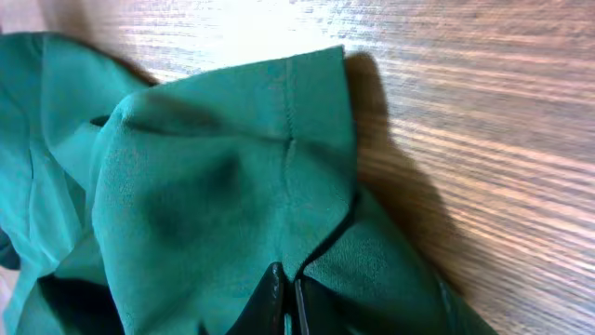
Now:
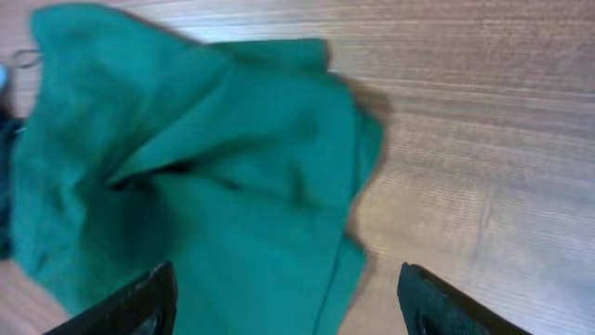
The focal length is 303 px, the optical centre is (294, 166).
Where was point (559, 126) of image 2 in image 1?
out of view
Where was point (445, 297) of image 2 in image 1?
on the gripper
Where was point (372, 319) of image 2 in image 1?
out of view
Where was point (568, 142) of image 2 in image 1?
out of view
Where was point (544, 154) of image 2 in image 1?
out of view
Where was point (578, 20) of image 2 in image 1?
out of view
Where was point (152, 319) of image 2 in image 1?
on the gripper
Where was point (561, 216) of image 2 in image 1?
out of view
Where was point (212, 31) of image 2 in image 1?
out of view
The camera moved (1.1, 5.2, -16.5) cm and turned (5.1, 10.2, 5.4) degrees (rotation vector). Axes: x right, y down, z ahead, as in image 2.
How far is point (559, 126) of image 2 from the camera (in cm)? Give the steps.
Same point in image 1: out of view, so can't triangulate
Depth by eye ≈ 20.2 cm
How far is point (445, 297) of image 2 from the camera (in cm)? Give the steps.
Same point in image 1: it moves with the camera, so can't triangulate
Depth by eye ≈ 6.9 cm
